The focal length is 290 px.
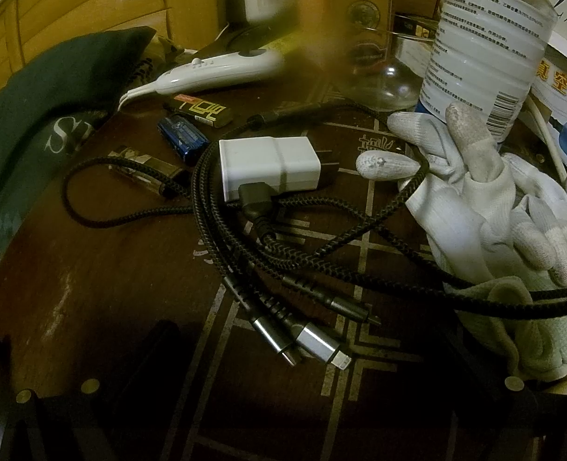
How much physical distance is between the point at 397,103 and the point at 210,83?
167 millimetres

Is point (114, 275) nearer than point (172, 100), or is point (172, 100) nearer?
point (114, 275)

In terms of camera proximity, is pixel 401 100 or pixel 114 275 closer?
pixel 114 275

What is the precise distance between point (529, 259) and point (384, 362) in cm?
9.1

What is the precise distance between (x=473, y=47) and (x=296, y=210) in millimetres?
134

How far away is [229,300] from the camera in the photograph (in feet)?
0.40

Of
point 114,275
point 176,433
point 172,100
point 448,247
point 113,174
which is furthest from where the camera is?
point 172,100

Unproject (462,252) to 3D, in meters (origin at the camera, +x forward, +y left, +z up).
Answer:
(0.110, -0.079, -0.009)

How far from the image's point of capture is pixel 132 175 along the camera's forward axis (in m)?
0.17

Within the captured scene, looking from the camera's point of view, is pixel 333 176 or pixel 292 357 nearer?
pixel 292 357

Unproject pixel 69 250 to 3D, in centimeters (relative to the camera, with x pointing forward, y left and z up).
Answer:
(14.5, 13.7, -1.1)

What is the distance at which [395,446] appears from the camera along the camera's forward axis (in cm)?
8.0

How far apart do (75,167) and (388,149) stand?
0.26 metres

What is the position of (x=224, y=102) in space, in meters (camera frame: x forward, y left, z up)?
(0.233, 0.053, 0.112)

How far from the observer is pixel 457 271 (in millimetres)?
111

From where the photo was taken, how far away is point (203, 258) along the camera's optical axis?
0.14 metres

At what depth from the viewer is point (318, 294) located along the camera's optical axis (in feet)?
0.38

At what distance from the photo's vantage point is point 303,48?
0.895ft

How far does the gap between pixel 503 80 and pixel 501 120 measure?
0.03 m

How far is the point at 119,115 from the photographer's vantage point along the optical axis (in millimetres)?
252

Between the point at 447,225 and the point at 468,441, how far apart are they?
0.320ft

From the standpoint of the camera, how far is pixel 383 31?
0.713 feet

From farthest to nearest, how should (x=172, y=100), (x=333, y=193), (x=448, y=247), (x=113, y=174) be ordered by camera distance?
(x=172, y=100) > (x=113, y=174) > (x=333, y=193) > (x=448, y=247)
